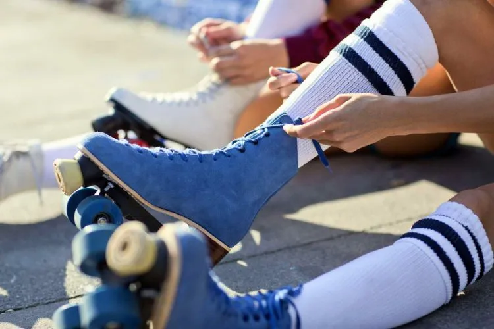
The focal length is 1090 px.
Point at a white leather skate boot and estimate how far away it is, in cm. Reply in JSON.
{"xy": [192, 111], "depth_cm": 174.9}
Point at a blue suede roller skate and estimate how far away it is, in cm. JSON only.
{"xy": [189, 179], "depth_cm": 133.5}
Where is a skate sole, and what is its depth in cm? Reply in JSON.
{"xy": [212, 239], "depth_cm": 135.2}
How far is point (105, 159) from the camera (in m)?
1.282
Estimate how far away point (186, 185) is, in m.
1.332
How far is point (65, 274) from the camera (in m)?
1.503
